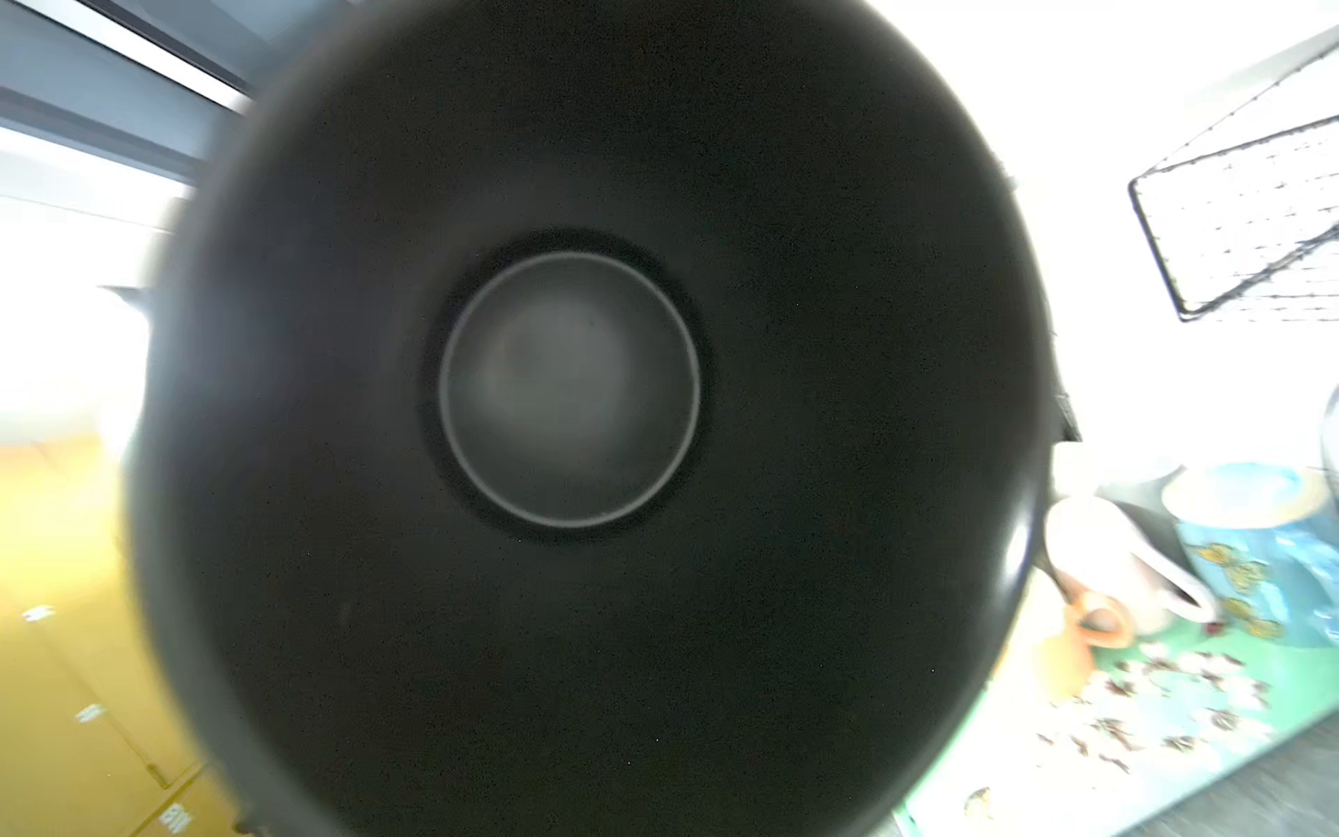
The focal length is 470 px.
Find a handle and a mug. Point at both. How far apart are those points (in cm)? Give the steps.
Handle: pixel (1090, 602), depth ≈ 44.2 cm
Mug: pixel (1043, 667), depth ≈ 43.0 cm
Offset in the image plane ≈ 7.4 cm
Depth offset = 44.2 − 43.0 = 1.2 cm
Total distance = √(offset in the image plane² + depth offset²) = √(7.4² + 1.2²) = 7.5 cm
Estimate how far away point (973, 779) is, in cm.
41.8
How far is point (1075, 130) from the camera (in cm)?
43.2
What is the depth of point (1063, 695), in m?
0.430
